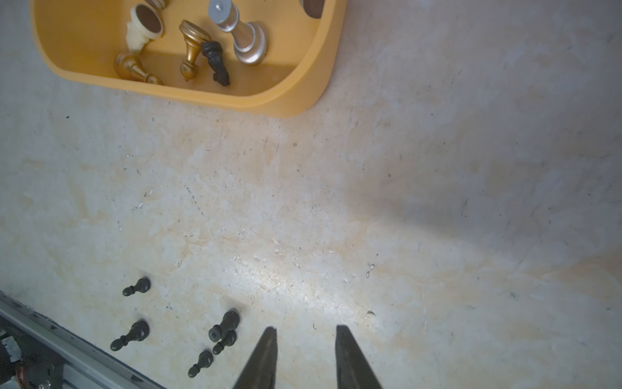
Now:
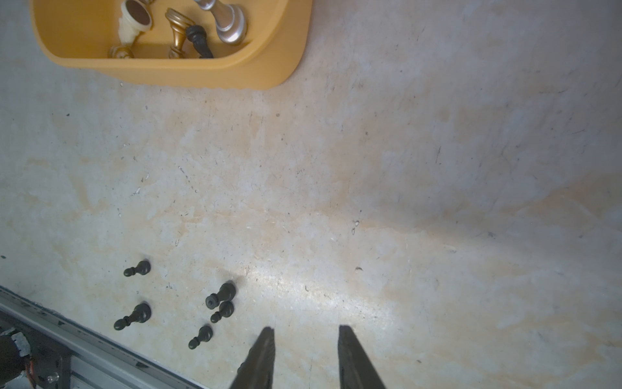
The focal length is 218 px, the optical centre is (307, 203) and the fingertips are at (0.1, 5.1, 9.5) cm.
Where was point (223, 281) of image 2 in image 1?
[227, 309]
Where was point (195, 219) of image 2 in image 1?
[200, 241]
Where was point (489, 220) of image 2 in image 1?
[512, 281]
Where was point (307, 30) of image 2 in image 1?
[333, 61]
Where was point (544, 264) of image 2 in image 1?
[567, 332]
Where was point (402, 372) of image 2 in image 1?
out of view
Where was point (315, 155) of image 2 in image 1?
[332, 191]
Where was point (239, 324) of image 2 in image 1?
[241, 354]
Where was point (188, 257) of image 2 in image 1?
[190, 279]
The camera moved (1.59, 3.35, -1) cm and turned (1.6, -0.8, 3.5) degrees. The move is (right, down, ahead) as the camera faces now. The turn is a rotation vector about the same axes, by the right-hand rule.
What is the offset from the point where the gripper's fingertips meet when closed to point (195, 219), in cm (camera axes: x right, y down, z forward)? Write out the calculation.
Same point in image 1: (200, 241)
Lens distortion: small
Without the rotation = (200, 241) rotated by (-1.6, 0.8, -3.5) degrees = (206, 253)
Disparity in y = 253 − 219 = 34 px
Pixels from centre = 253 − 203 = 50 px
Depth = (focal length × move down − pixels from centre × move ahead) ÷ disparity = (218 × 3.35 − 50 × (-1)) ÷ 34 = (730.3 − (-50)) ÷ 34 = 780.3 ÷ 34 = 22.9 cm
Right of the camera = (x − centre x) × depth ÷ focal length = (195 − 307) × 22.9 ÷ 218 = -11.8 cm
Down from the camera = (y − centre y) × depth ÷ focal length = (219 − 203) × 22.9 ÷ 218 = 1.7 cm
Offset = (right, down, depth) − fingertips = (-11.8, 1.7, 22.9) − (0.1, 5.1, 9.5) = (-11.9, -3.4, 13.4) cm
If I closed now, would that point be between the fingertips? no
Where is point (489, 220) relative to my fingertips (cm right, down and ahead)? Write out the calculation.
Same point in image 1: (512, 281)
Lens distortion: small, but non-square pixels can throw off triangulation
Estimated depth ≈ 15.7 cm
Right of the camera = (x − centre x) × depth ÷ focal length = (489 − 307) × 15.7 ÷ 218 = 13.1 cm
Down from the camera = (y − centre y) × depth ÷ focal length = (220 − 203) × 15.7 ÷ 218 = 1.2 cm
Offset = (right, down, depth) − fingertips = (13.1, 1.2, 15.7) − (0.1, 5.1, 9.5) = (13.0, -3.9, 6.2) cm
If I closed now, would that point be between the fingertips? no
